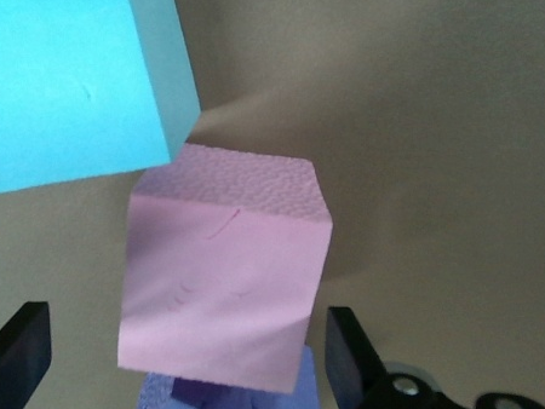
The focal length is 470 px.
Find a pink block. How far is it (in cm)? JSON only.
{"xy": [229, 226], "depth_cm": 13.9}
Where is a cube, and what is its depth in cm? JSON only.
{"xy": [59, 51], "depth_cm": 12.5}
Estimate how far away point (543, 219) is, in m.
0.191
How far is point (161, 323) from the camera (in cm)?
14.9
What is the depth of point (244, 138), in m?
0.191
